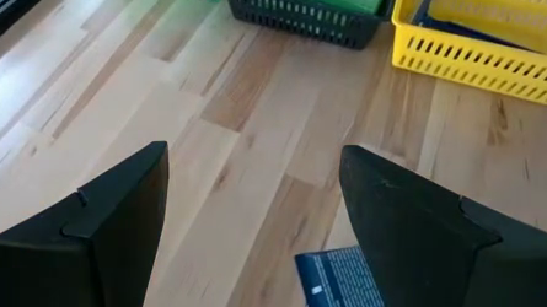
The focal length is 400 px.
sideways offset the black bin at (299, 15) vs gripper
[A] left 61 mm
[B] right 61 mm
B

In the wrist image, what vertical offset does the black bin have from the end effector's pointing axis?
Up 4 mm.

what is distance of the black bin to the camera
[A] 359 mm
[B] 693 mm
A

